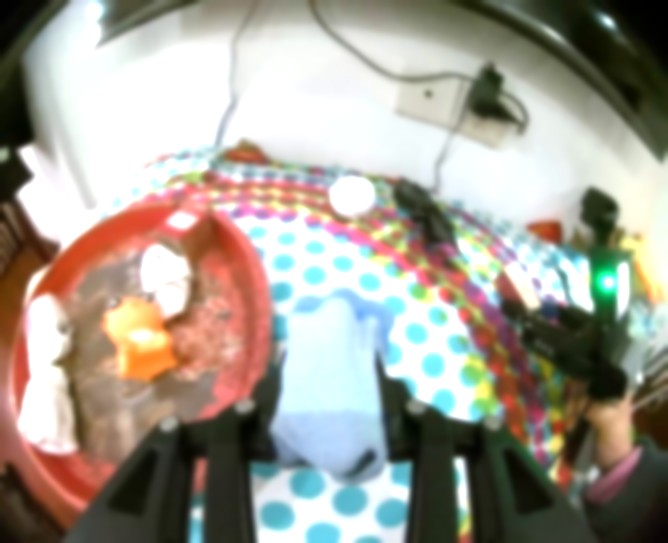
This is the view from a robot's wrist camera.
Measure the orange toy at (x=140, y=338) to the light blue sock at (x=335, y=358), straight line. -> approx. 143mm
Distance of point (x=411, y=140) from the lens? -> approx. 320mm
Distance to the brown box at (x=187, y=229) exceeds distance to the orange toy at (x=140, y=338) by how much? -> approx. 67mm
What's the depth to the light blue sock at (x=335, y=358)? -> approx. 92mm
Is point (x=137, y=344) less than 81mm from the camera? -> no
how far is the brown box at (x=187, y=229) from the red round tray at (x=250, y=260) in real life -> approx. 75mm
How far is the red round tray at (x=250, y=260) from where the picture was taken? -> approx. 201mm
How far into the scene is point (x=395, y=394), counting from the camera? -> approx. 84mm
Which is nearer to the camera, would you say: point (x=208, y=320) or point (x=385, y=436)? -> point (x=385, y=436)
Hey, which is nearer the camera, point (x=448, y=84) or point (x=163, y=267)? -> point (x=163, y=267)
